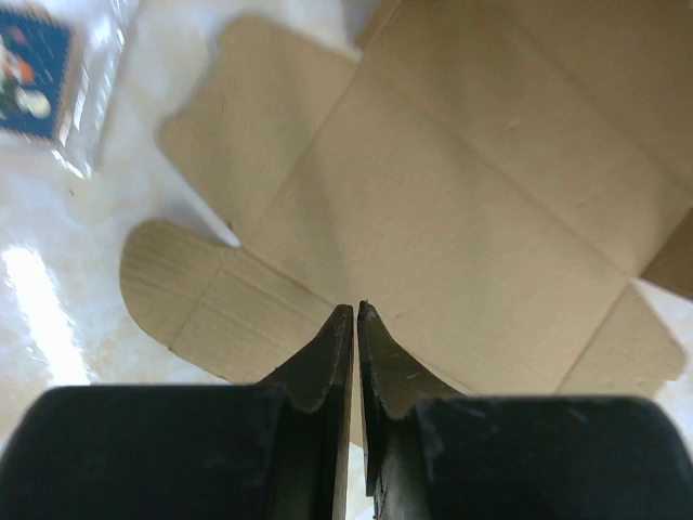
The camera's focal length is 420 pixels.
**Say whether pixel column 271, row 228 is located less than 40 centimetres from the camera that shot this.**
Yes

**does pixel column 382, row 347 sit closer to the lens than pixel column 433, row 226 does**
Yes

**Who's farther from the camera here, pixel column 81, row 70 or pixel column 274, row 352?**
Pixel column 274, row 352

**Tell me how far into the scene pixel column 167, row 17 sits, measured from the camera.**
14.5 centimetres

